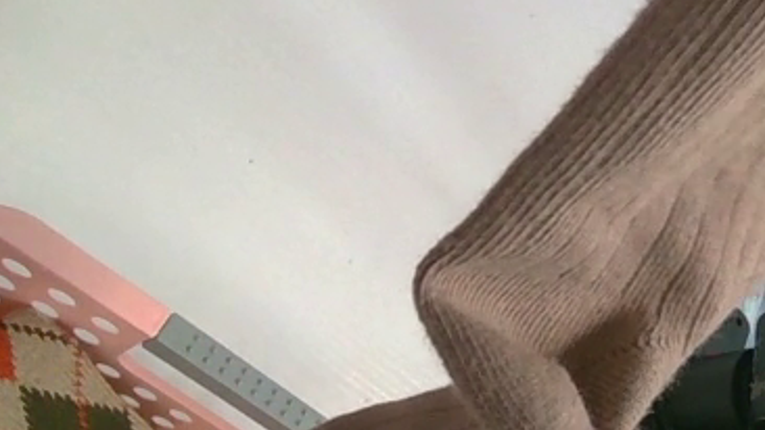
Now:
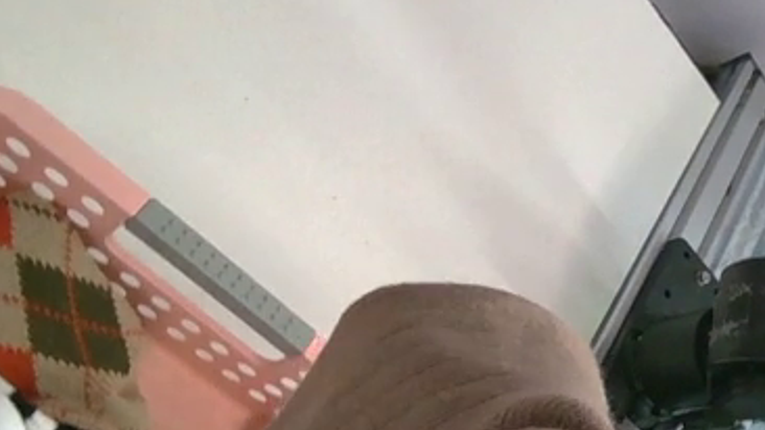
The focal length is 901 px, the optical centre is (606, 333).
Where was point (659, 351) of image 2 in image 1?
[692, 395]
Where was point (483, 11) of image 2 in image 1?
[492, 39]
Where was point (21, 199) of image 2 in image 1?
[22, 322]
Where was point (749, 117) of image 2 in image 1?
out of view
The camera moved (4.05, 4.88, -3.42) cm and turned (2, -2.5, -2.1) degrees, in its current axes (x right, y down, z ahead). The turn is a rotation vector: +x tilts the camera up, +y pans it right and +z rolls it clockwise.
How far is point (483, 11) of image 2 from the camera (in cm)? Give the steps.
Same point in image 1: (492, 39)
Lens distortion: small
Corrected for the turn = (492, 39) rotated by (-2, 2.5, 2.1) degrees = (543, 71)
Parallax in x = 543 − 483 = 60 px
Pixels from centre = 543 − 606 = -63 px
Depth = (focal length × move right − pixels from centre × move ahead) ÷ parallax = (901 × 4.05 − (-63) × (-3.42)) ÷ 60 = (3649.05 − 215.46) ÷ 60 = 3433.59 ÷ 60 = 57.2 cm
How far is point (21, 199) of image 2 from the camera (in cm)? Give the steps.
Same point in image 1: (22, 322)
Lens distortion: small
Corrected for the turn = (22, 322) rotated by (-2, 2.5, 2.1) degrees = (77, 333)
Parallax in y = 333 − 199 = 134 px
Pixels from centre = 333 − 333 = 0 px
Depth = (focal length × move down − pixels from centre × move ahead) ÷ parallax = (901 × 4.88 − 0 × (-3.42)) ÷ 134 = (4396.88 − 0) ÷ 134 = 4396.88 ÷ 134 = 32.8 cm
